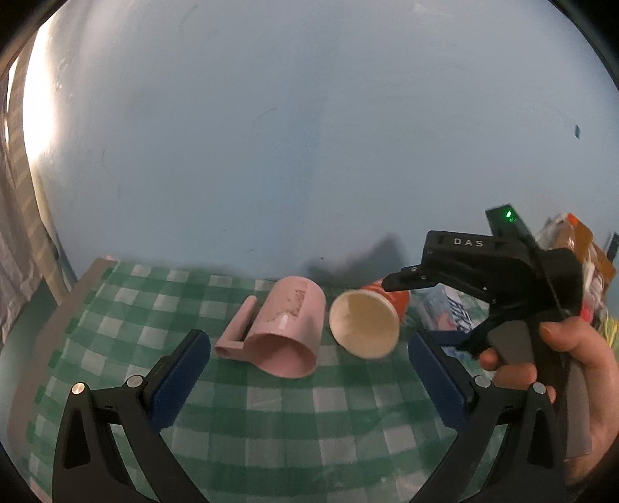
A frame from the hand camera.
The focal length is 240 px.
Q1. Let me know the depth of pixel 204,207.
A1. around 299 mm

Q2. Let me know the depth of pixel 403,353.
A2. around 291 mm

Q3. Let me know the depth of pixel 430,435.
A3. around 189 mm

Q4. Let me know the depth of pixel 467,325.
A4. around 258 mm

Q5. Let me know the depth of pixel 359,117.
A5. around 243 mm

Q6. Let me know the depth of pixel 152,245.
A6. around 323 mm

